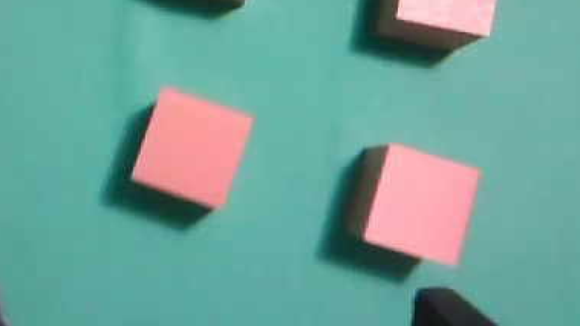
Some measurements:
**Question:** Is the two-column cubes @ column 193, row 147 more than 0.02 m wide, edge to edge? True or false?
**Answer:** true

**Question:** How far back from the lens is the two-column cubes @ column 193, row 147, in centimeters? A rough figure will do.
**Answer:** About 23 cm.

